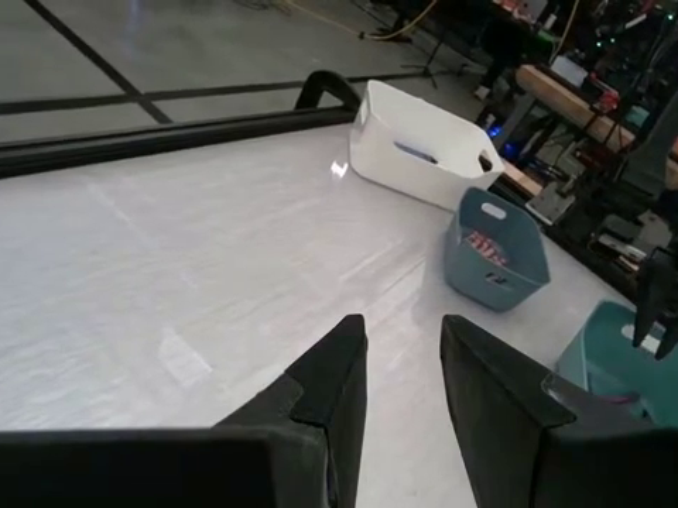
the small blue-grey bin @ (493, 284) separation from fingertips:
408 millimeters
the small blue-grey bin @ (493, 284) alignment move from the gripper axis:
right 131 millimeters / down 141 millimeters
